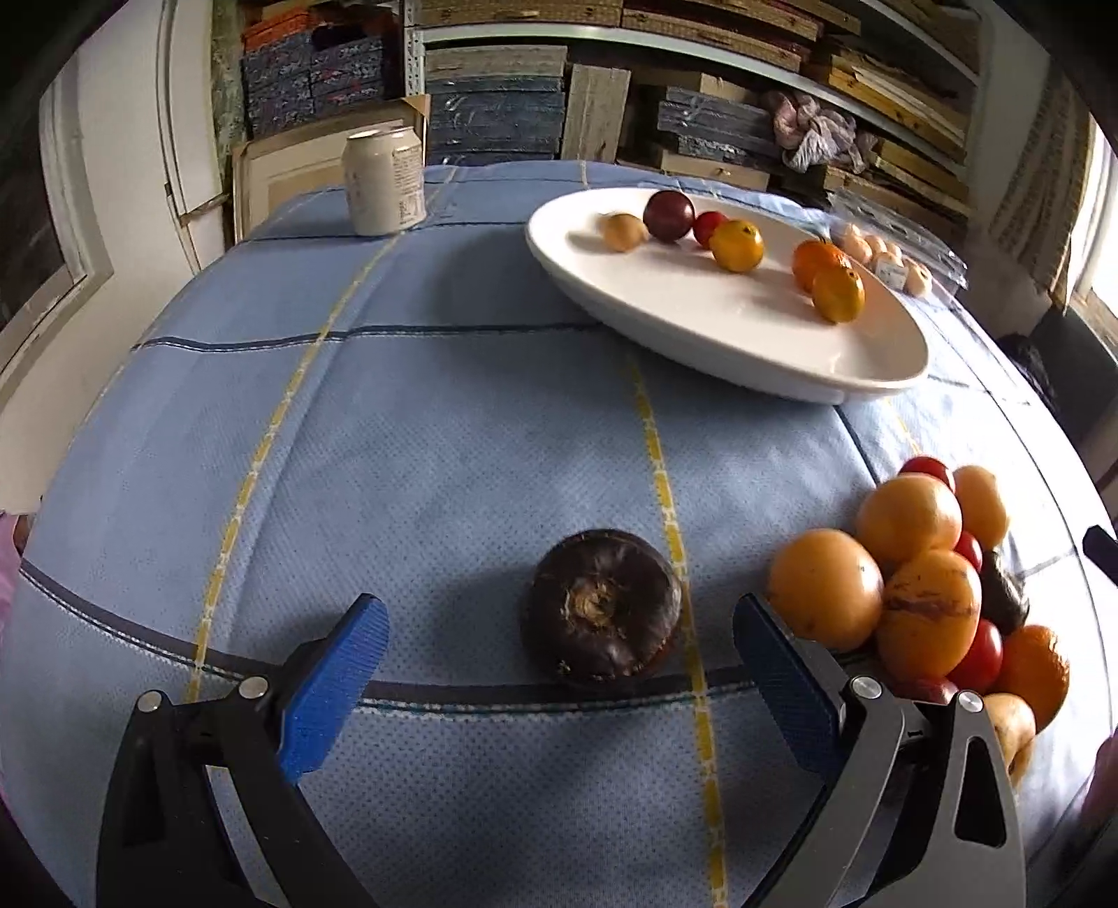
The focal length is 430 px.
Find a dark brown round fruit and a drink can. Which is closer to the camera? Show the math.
Dark brown round fruit: pixel (601, 614), depth: about 10.0 cm
Drink can: pixel (386, 182), depth: about 24.8 cm
Comparison: 10.0 < 24.8
Answer: dark brown round fruit
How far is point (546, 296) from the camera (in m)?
0.225
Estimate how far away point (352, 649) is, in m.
0.088
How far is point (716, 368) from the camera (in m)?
0.162
